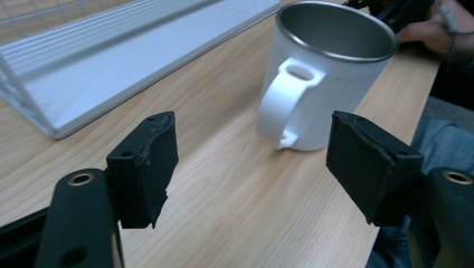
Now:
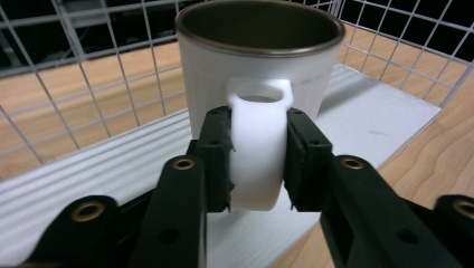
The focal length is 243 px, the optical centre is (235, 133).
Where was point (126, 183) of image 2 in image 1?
[91, 40]
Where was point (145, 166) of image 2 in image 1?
[100, 33]
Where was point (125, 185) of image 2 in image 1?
[90, 41]
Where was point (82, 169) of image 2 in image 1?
[57, 37]
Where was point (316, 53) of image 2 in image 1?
moved
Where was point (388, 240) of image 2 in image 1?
on the gripper
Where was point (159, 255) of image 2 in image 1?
on the gripper
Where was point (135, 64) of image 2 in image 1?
out of view
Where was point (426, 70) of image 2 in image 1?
out of view
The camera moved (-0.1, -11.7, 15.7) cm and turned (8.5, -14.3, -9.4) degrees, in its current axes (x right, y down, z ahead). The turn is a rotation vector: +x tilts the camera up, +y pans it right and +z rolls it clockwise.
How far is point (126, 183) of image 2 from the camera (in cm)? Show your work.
Same point in image 1: (91, 40)
Lens distortion: small
With the camera's turn undone = (91, 40) rotated by (-8.5, 14.3, 9.4) degrees = (179, 72)
Parallax in y = 72 - 183 = -111 px
Pixels from centre = 72 - 133 = -61 px
Depth = (focal length * move down - pixels from centre * move ahead) / parallax = (243 * (-11.7) - (-61) * 15.7) / (-111) = (-2843.1 - (-957.7)) / (-111) = -1885.4 / (-111) = 17.0 cm
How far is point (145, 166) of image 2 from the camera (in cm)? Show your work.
Same point in image 1: (100, 33)
Lens distortion: small
With the camera's turn undone = (100, 33) rotated by (-8.5, 14.3, 9.4) degrees = (188, 67)
Parallax in y = 67 - 166 = -99 px
Pixels from centre = 67 - 133 = -66 px
Depth = (focal length * move down - pixels from centre * move ahead) / parallax = (243 * (-11.7) - (-66) * 15.7) / (-99) = (-2843.1 - (-1036.2)) / (-99) = -1806.9 / (-99) = 18.3 cm
